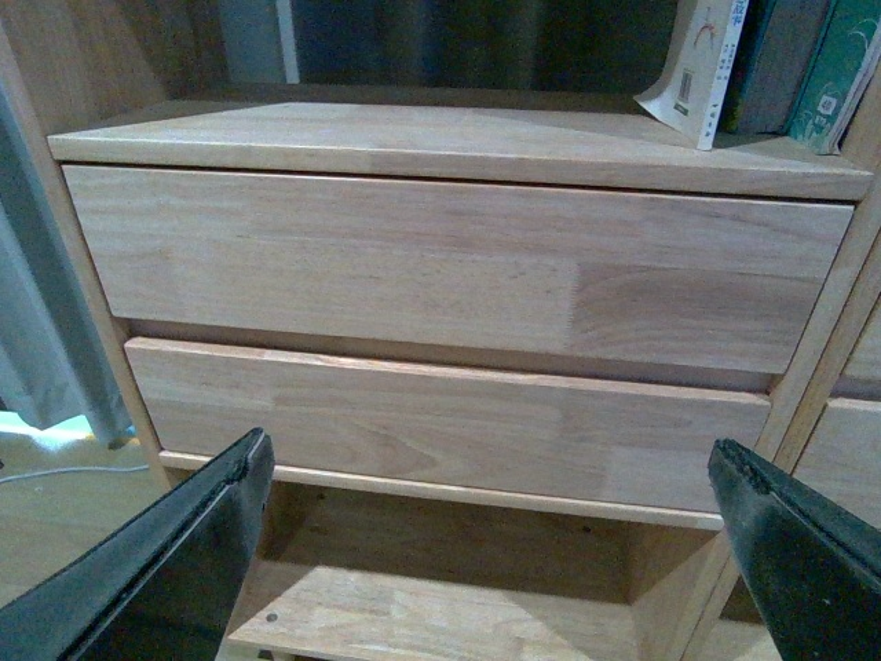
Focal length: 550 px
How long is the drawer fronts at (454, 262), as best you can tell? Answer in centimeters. 54.8 centimeters
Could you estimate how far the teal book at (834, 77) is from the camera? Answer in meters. 0.363 meters
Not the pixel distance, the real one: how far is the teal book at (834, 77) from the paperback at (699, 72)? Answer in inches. 3.3 inches
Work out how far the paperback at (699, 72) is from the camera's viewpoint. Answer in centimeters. 38.2 centimeters
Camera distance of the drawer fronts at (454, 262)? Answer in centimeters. 39.8 centimeters
